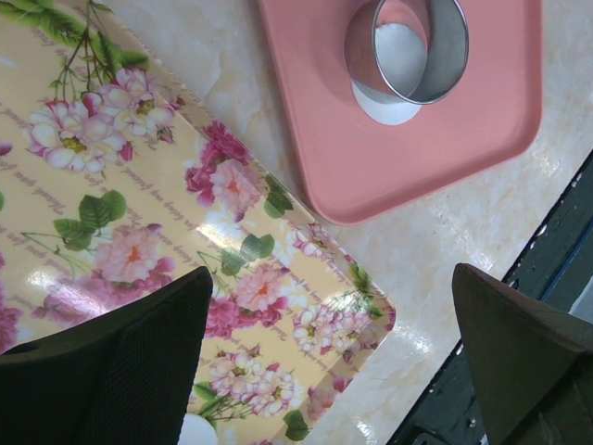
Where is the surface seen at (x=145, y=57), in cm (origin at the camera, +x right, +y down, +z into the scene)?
(-7.2, -7.9, 19.8)

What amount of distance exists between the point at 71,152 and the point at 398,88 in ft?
0.64

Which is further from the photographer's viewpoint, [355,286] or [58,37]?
[355,286]

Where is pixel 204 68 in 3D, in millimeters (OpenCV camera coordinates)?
(-49, -84, 222)

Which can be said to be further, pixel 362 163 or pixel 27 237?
pixel 362 163

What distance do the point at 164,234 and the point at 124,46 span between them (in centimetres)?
9.7

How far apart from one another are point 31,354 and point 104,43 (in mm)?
171

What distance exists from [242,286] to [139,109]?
11.8 centimetres

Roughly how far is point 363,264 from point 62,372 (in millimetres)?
245

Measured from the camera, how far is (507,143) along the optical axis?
322mm

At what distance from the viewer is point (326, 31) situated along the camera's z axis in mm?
240

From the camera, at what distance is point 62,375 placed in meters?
0.07

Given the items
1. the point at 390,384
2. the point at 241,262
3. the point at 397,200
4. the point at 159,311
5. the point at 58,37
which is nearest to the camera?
the point at 159,311

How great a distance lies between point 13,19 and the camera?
0.606 ft

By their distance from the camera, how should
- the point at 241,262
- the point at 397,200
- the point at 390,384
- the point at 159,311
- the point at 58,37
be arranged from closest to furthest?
the point at 159,311 < the point at 58,37 < the point at 241,262 < the point at 397,200 < the point at 390,384

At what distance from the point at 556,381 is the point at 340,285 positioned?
0.715 feet

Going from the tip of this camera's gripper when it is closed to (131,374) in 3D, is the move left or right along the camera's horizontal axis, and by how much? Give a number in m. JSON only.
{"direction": "left", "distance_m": 0.051}

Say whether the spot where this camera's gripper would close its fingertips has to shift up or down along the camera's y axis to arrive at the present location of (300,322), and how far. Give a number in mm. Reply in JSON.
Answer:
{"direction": "down", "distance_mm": 51}

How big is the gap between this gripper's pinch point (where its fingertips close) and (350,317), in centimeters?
16.5

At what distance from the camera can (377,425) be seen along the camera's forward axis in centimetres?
34.9

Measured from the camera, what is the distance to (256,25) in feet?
0.74

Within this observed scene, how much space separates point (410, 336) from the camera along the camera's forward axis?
0.34 metres

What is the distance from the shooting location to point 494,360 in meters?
0.10

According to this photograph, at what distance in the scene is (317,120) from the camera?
0.827ft

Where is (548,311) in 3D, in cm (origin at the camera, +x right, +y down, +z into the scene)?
(6.2, 2.2, 9.2)

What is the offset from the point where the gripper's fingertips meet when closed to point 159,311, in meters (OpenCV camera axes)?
(-0.049, 0.003, -0.043)

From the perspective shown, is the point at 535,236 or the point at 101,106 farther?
the point at 535,236
